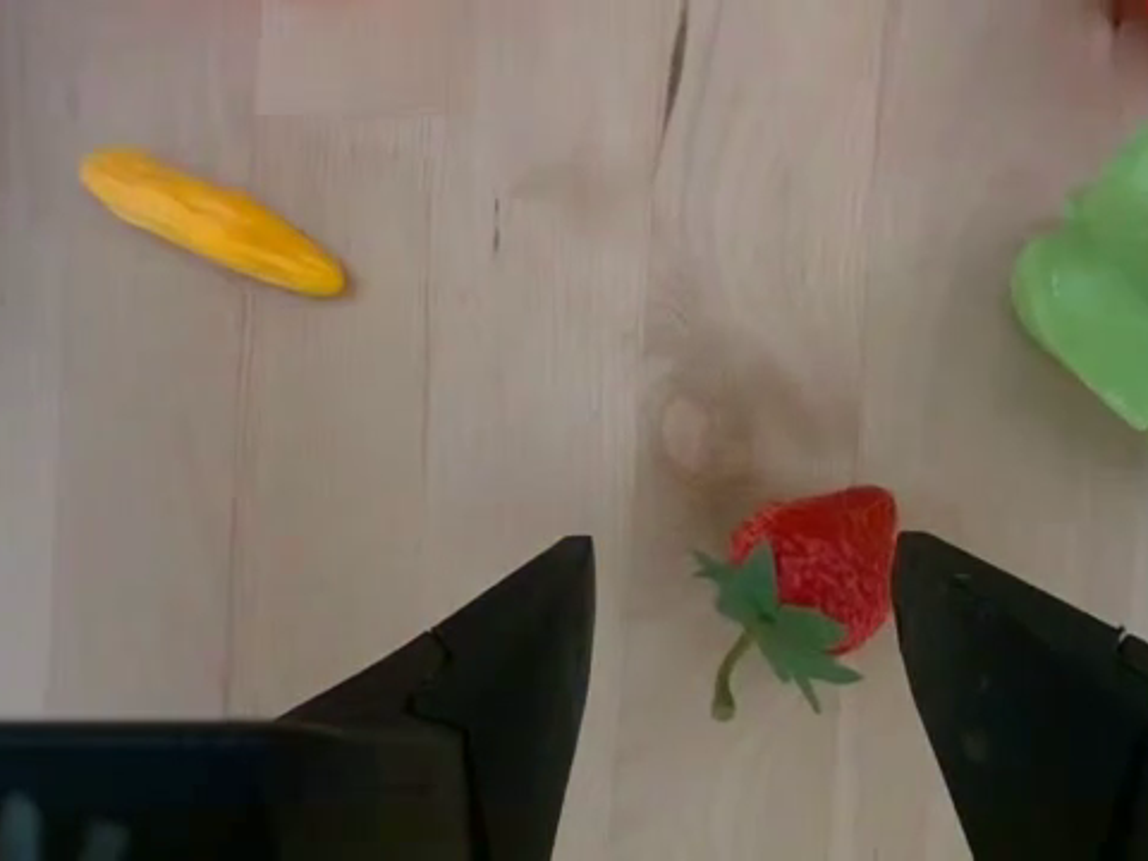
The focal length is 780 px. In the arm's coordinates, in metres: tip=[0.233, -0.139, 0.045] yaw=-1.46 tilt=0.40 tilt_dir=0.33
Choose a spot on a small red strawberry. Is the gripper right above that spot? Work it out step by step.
Small red strawberry: at (804, 575)
Going straight down, the gripper lands at: (728, 549)
Error right in the picture ≈ 0.014 m
Error up in the picture ≈ -0.004 m
Picture right, in the arm's axes = (cos(yaw), sin(yaw)) = (cos(-1.46), sin(-1.46)) = (0.111, -0.994)
Picture up, in the arm's axes = (-sin(yaw), cos(yaw)) = (0.994, 0.111)
Move = error right × picture right + error up × picture up = 0.014 × (0.111, -0.994) + (-0.004) × (0.994, 0.111) = (-0.002, -0.014) m
New position = tip + move = (0.233, -0.139) + (-0.002, -0.014) = (0.231, -0.153) m
Distance to move = √((-0.002)² + (-0.014)²) = 0.014 m
Lined up (within 0.02 m)? 0.014 < 0.02, so yes
